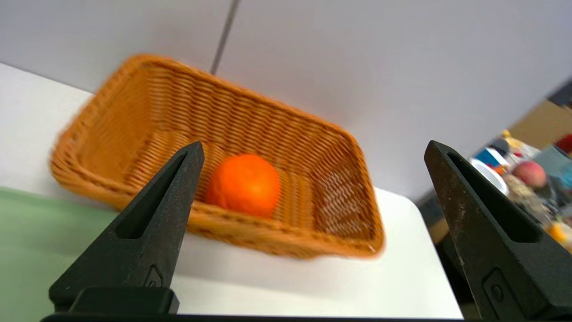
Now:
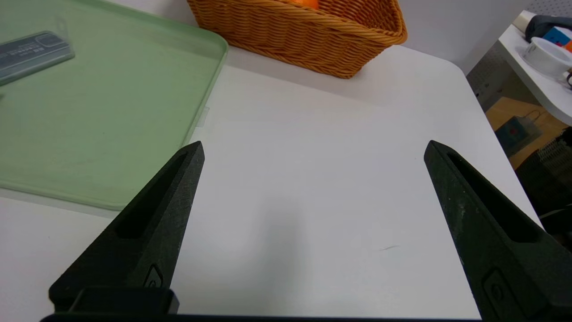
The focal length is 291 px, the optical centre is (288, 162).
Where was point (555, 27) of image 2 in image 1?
[486, 149]
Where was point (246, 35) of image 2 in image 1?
hidden
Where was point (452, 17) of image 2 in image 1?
[413, 164]
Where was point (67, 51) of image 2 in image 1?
out of view
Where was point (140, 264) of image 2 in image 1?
on the gripper
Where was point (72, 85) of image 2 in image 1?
out of view
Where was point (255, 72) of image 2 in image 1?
[191, 276]
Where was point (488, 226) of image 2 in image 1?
on the gripper
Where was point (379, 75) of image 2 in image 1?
hidden
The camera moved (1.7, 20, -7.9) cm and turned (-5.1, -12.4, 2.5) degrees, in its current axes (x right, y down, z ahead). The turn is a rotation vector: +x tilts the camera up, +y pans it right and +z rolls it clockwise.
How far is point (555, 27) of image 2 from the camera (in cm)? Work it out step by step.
Match in image 1: (486, 149)
Lens distortion: small
With the camera's turn undone = (486, 149) rotated by (5.1, 12.4, -2.5) degrees = (597, 105)
Disparity in y = 105 - 27 = 78 px
Pixels from centre = 105 - 162 = -57 px
Depth = (focal length · move down - pixels from centre · move ahead) / disparity = (291 · 20 - (-57) · (-7.9)) / 78 = (5820 - 450.3) / 78 = 5369.7 / 78 = 68.8 cm
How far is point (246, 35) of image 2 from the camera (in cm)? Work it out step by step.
Match in image 1: hidden, so can't triangulate
Depth ≈ 37.5 cm
